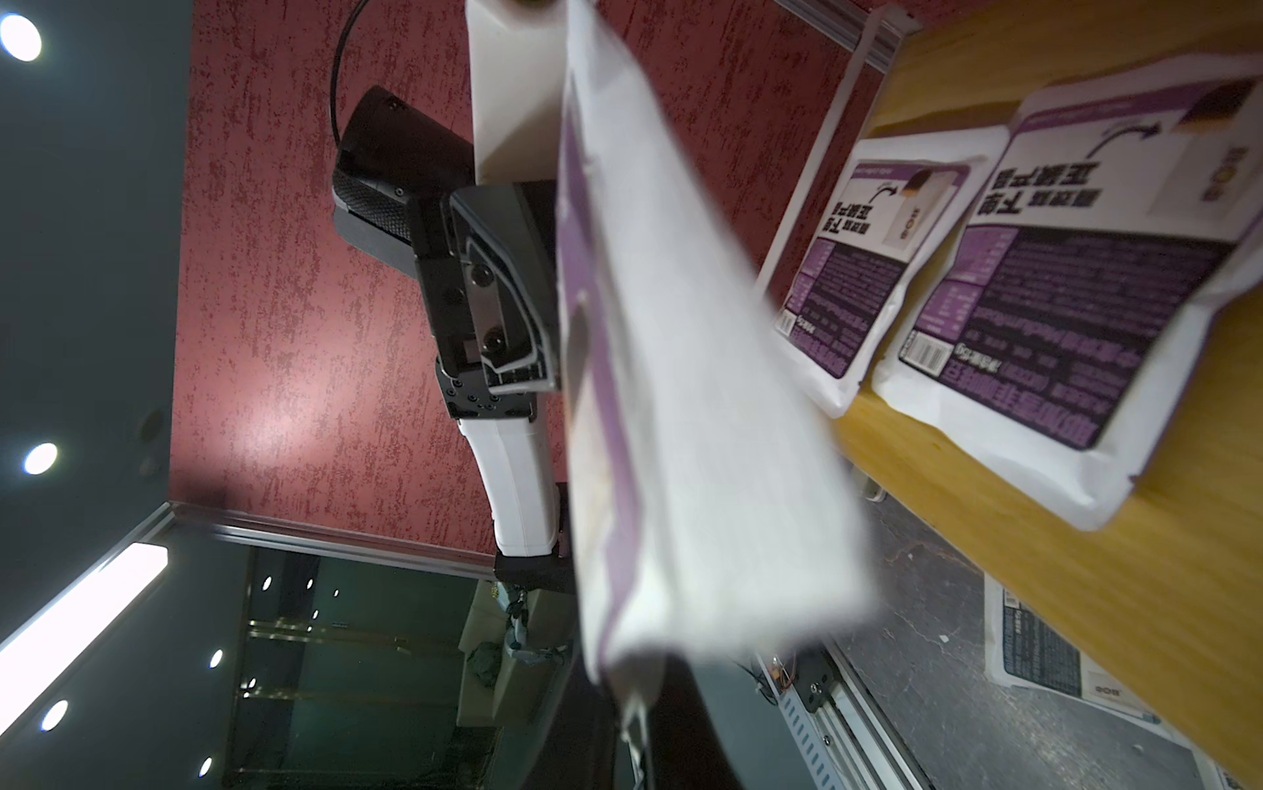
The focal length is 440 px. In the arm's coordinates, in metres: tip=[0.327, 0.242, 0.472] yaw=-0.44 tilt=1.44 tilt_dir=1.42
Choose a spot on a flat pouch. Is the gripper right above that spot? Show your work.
Flat pouch: at (1066, 301)
Where the gripper would land: (964, 698)
Offset right in the image ≈ 0.080 m
Offset up in the image ≈ 0.080 m
Image right, in the arm's axes = (cos(yaw), sin(yaw)) = (cos(-0.44), sin(-0.44)) = (0.905, -0.426)
Image up, in the arm's axes = (-sin(yaw), cos(yaw)) = (0.426, 0.905)
Move = offset right × image right + offset up × image up = 0.080 × (0.905, -0.426) + 0.080 × (0.426, 0.905) = (0.106, 0.038) m
New position = tip + move = (0.327, 0.242) + (0.106, 0.038) = (0.433, 0.280) m
Distance to move = √(0.106² + 0.038²) = 0.113 m
Lined up (within 0.02 m)? 0.113 ≥ 0.02, so no
